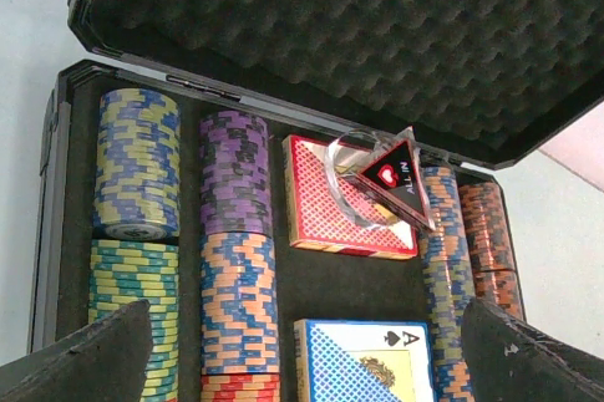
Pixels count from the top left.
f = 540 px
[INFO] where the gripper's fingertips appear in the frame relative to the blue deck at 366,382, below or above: above
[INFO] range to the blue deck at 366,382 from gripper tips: 15 centimeters
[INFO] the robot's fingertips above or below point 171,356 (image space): above
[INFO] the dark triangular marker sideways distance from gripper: 6 centimeters right
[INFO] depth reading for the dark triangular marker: 33 centimeters
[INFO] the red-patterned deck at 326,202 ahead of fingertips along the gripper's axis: 14 centimeters
